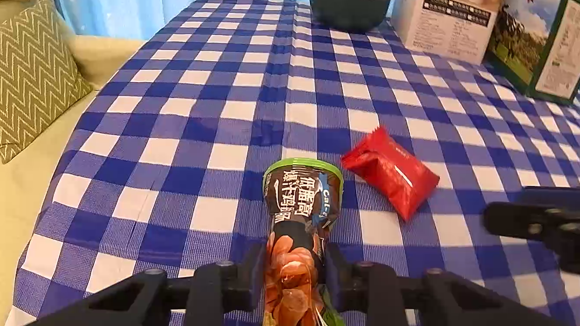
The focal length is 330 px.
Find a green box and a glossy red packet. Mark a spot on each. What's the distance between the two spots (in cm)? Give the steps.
Green box: at (547, 29), depth ≈ 30.9 cm
Glossy red packet: at (375, 159), depth ≈ 22.1 cm
Difference across the image ≈ 33.7 cm
Depth difference = 30.9 - 22.1 = 8.8 cm
Straight-line distance = √(difference across the image² + depth difference²) = √(33.7² + 8.8²) = 34.8 cm
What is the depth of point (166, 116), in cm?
26.6
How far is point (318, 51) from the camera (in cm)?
38.7
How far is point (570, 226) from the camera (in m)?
0.105
